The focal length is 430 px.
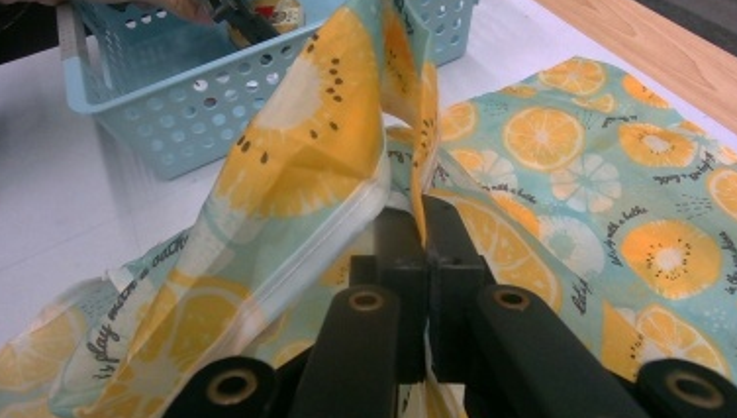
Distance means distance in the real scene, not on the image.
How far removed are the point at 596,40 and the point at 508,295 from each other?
39.1cm

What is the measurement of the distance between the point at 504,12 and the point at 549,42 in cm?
5.6

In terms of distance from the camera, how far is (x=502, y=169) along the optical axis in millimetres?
288

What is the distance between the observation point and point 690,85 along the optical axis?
33.9 centimetres

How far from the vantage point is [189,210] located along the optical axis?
30.2 cm

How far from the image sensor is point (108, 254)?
0.951ft

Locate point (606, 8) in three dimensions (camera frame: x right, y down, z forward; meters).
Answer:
(0.229, -0.193, 0.403)

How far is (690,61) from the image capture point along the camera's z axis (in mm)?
353

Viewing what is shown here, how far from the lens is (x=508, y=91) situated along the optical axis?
321mm

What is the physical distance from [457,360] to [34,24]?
1.810 feet

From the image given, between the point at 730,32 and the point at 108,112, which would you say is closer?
the point at 108,112

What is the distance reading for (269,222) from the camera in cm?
11.0

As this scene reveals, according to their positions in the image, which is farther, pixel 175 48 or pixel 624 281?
pixel 175 48

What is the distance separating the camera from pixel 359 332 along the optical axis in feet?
0.215

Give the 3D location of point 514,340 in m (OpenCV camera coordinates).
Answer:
(0.022, 0.019, 0.062)

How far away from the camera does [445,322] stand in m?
0.079

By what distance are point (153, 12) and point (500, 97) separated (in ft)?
1.090

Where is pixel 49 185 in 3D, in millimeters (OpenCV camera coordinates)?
(-246, -18, 329)

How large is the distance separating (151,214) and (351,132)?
24.9 cm

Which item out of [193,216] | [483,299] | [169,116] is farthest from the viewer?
[193,216]

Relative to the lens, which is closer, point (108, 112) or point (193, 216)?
point (108, 112)

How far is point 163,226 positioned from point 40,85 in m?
0.232

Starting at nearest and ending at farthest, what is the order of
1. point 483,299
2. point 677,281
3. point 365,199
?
point 483,299
point 365,199
point 677,281
